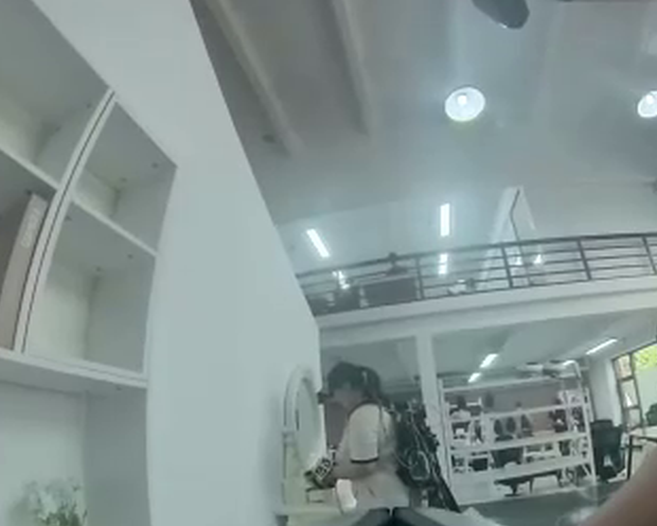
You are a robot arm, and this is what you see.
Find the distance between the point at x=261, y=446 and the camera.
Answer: 145.3 cm
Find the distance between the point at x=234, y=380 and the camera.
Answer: 140.5 cm
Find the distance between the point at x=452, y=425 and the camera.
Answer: 385.0 cm
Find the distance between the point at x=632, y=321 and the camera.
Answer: 376.4 cm
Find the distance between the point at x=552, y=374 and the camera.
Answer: 396.9 cm
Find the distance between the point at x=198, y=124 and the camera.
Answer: 164.7 cm
